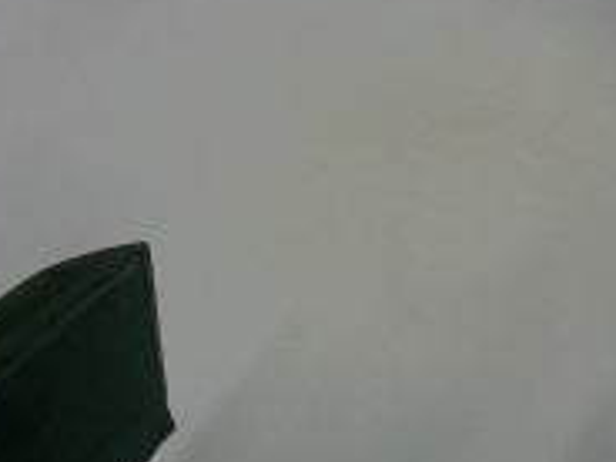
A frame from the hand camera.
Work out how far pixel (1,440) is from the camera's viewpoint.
Around 2.7 inches.

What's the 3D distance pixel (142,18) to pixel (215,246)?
Around 6.3 inches.

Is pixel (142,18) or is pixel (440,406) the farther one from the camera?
Pixel (142,18).

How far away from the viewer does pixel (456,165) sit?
Around 10.7 inches.

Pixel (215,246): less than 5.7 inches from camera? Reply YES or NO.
NO.

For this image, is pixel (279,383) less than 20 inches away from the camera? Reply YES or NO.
YES.

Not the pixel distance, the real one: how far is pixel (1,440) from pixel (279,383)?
Around 5.9 inches.

